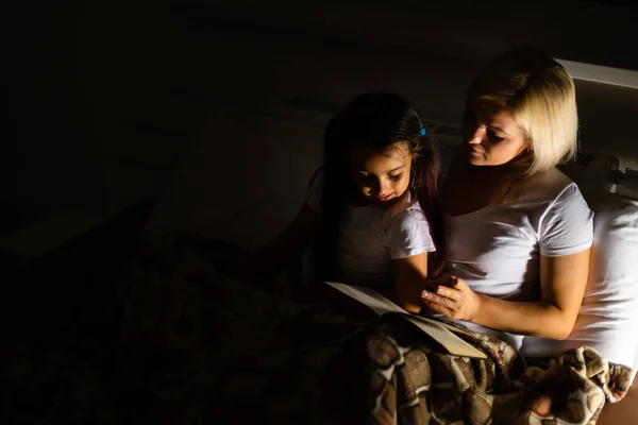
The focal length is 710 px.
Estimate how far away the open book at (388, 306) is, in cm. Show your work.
Endpoints: (337, 282), (483, 358)
Real span ≈ 27.3 cm
Span in pixels = sqrt((483 - 337)^2 + (358 - 282)^2) = 165 px
Distance from the camera = focal length * real span / span in pixels = 710 * 27.3 / 165 = 117.5 cm
